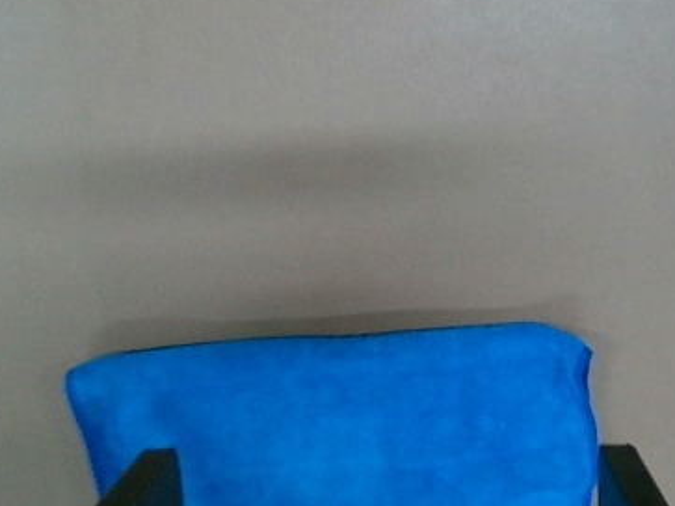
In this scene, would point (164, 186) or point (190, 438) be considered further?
point (190, 438)

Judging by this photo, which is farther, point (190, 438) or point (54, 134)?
point (190, 438)

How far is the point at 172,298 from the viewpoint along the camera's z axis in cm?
42.9

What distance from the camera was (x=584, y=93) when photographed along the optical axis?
0.363 meters

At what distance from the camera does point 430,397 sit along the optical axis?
0.416m

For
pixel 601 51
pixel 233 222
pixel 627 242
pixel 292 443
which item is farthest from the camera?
pixel 292 443

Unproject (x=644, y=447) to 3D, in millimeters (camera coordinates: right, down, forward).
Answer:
(180, 115, 411)

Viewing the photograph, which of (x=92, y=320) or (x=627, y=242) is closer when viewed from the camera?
(x=627, y=242)

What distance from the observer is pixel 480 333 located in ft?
1.318

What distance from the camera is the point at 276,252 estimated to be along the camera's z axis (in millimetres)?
413

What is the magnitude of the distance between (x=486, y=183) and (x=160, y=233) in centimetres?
18.4

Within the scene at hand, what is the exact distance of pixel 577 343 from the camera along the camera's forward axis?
1.277 feet

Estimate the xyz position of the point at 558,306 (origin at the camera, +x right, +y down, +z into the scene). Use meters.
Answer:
(0.125, 0.030, 0.396)

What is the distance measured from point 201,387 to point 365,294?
0.110 metres

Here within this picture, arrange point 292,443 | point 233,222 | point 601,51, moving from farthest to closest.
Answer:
1. point 292,443
2. point 233,222
3. point 601,51

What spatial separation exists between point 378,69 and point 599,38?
117 millimetres

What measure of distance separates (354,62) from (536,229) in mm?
134

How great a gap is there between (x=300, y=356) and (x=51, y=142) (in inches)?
7.11

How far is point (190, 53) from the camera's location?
38.9 centimetres

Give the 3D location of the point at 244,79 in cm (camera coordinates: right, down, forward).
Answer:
(-4.9, -9.3, 38.8)

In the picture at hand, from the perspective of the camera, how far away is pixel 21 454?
469 millimetres

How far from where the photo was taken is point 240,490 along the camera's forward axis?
44.9 centimetres

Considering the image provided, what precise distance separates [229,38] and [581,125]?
19.2 centimetres
